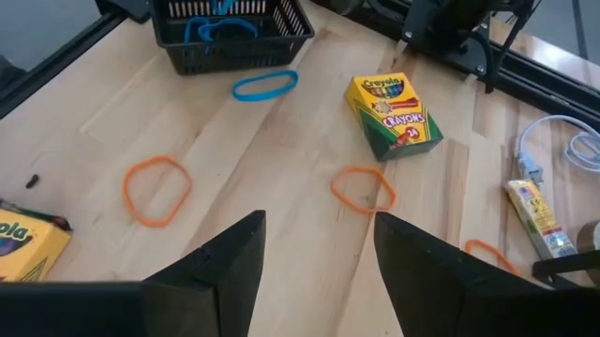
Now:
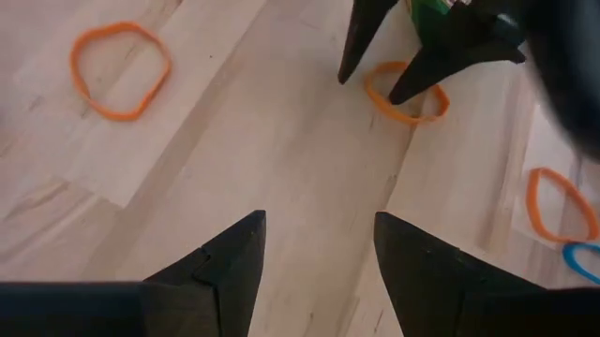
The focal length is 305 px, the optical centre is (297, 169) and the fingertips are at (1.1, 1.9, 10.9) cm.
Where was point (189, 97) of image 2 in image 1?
[204, 206]
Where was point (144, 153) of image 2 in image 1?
[172, 249]
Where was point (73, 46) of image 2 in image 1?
[124, 176]
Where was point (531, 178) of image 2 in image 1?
[466, 248]
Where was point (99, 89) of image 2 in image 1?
[141, 205]
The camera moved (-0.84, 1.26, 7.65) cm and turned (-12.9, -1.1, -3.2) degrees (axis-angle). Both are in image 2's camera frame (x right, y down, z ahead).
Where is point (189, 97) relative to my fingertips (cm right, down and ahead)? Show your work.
In image 1: (204, 206)
Lens distortion: small
Corrected for the turn = (204, 206) rotated by (12.9, 1.1, 3.2) degrees = (210, 132)
Shift in y = 132 − 97 = 35 px
Pixels from centre = 132 − 169 = -37 px
Depth = (focal length × move down − pixels from centre × move ahead) / shift = (305 × 1.26 − (-37) × 7.65) / 35 = (384.3 − (-283.05)) / 35 = 667.35 / 35 = 19.1 cm
Right of the camera = (x − centre x) × depth / focal length = (189 − 297) × 19.1 / 305 = -6.8 cm
Down from the camera = (y − centre y) × depth / focal length = (97 − 169) × 19.1 / 305 = -4.5 cm
Offset = (right, down, depth) − fingertips = (-6.8, -4.5, 19.1) − (1.1, 1.9, 10.9) = (-7.9, -6.4, 8.2) cm
Between the fingers? no
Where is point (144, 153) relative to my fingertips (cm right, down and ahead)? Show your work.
In image 1: (172, 249)
Lens distortion: small
Corrected for the turn = (172, 249) rotated by (12.9, 1.1, 3.2) degrees = (180, 172)
Shift in x = 180 − 144 = 36 px
Pixels from centre = 180 − 297 = -117 px
Depth = (focal length × move right − pixels from centre × move ahead) / shift = (305 × (-0.84) − (-117) × 7.65) / 36 = (-256.2 − (-895.05)) / 36 = 638.85 / 36 = 17.7 cm
Right of the camera = (x − centre x) × depth / focal length = (144 − 297) × 17.7 / 305 = -8.9 cm
Down from the camera = (y − centre y) × depth / focal length = (153 − 169) × 17.7 / 305 = -0.9 cm
Offset = (right, down, depth) − fingertips = (-8.9, -0.9, 17.7) − (1.1, 1.9, 10.9) = (-10.0, -2.8, 6.8) cm
Between the fingers? no
